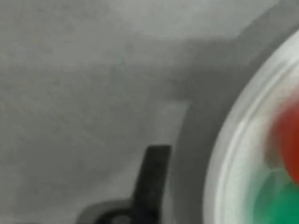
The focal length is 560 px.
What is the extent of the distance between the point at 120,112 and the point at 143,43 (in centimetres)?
3.5

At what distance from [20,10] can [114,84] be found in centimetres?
5.1

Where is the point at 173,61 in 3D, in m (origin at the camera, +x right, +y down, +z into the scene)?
(0.011, -0.023, 0.253)

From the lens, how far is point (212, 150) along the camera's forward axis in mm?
269

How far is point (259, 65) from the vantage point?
0.251 m

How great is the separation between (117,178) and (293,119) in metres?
0.090

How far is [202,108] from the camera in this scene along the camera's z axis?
261 millimetres

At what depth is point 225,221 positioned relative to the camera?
25.5 cm

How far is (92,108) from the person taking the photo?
26.4 centimetres

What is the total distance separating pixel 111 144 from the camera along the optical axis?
271 millimetres

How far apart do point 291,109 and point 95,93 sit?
8.9 centimetres

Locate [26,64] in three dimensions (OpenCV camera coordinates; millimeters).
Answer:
(-54, -21, 257)

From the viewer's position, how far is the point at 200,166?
273 millimetres

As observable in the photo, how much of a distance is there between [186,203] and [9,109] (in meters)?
0.096

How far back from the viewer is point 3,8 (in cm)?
24.7

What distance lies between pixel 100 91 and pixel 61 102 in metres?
0.019

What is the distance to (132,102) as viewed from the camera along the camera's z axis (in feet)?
0.859

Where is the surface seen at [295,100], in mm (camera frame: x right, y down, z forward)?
(65, -5, 244)
